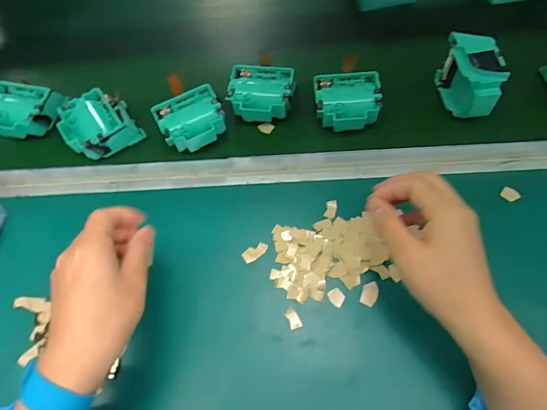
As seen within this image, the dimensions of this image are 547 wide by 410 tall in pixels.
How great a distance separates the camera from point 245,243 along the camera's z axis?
44.6cm

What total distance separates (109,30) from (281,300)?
55.2 centimetres

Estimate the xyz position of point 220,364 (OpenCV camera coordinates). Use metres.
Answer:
(-0.054, 0.162, 0.426)

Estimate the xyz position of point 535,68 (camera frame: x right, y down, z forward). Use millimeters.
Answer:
(320, -167, 512)

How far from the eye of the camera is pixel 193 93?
496 millimetres

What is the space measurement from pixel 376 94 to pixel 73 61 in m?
0.50

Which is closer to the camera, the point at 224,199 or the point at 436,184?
the point at 436,184

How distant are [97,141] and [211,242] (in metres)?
0.18

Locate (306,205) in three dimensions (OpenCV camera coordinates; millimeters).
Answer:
(36, 0, 457)

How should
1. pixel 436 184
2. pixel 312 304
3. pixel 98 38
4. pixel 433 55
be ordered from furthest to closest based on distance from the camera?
pixel 98 38 → pixel 433 55 → pixel 312 304 → pixel 436 184

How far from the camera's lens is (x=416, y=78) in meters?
0.53

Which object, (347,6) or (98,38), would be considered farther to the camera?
(98,38)

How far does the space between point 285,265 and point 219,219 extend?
91mm

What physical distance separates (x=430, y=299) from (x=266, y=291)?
168 mm

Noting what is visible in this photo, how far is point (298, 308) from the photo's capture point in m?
0.41

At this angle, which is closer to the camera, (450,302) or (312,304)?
(450,302)

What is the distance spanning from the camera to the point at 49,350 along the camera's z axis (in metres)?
0.30

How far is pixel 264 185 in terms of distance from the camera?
46.8 centimetres

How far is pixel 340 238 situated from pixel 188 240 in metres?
0.17

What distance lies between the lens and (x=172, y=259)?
45.9 cm

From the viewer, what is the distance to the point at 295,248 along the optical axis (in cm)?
43.6

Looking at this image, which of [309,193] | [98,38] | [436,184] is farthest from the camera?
[98,38]

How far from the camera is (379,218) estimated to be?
13.76 inches
